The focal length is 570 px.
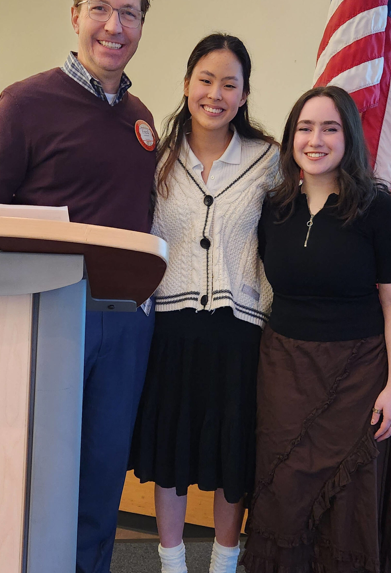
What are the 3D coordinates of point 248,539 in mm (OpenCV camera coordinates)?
(141, 675, 1502)

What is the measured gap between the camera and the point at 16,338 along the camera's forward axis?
69cm

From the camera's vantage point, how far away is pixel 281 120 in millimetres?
2814

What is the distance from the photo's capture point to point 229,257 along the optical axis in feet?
5.12

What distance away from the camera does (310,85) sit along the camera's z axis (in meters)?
2.80

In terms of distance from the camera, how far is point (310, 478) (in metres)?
1.43

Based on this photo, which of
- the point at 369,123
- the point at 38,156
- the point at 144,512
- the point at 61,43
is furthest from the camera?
the point at 61,43

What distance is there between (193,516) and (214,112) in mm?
1733

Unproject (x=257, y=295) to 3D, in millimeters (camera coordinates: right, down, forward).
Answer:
(173, 26, 1601)

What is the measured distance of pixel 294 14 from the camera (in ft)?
9.09

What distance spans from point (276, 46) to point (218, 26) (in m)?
0.33

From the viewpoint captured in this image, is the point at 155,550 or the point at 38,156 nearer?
the point at 38,156

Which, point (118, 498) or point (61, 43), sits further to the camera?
point (61, 43)

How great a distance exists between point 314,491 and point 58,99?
3.87 feet

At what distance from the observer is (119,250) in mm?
648

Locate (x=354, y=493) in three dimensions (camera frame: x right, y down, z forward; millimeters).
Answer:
(397, 515, 1411)

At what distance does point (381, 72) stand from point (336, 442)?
1222 mm

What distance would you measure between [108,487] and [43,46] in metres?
2.73

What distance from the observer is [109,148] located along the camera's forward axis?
1444mm

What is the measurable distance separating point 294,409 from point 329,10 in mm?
1623

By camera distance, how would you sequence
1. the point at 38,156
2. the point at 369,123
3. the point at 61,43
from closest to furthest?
1. the point at 38,156
2. the point at 369,123
3. the point at 61,43

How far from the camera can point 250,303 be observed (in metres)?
1.57
